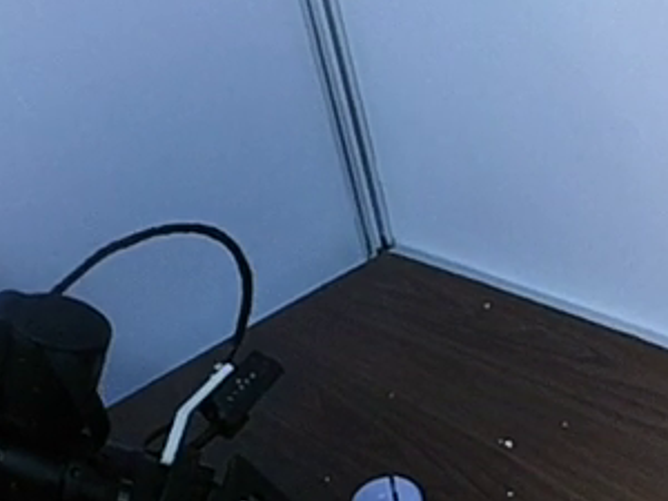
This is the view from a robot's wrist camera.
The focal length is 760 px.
Query: What's the camera's distance to pixel (459, 453)? In cm, please. No need to be exact. Tell me briefly.
Result: The depth of pixel (459, 453) is 56 cm.
Query: Does pixel (437, 388) appear closer to the camera than pixel (571, 488) in this picture?
Result: no
Query: What's the camera's distance to pixel (591, 254)? In cm, please. No need to be exact. Tell me briefly.
Result: The picture puts pixel (591, 254) at a depth of 68 cm.
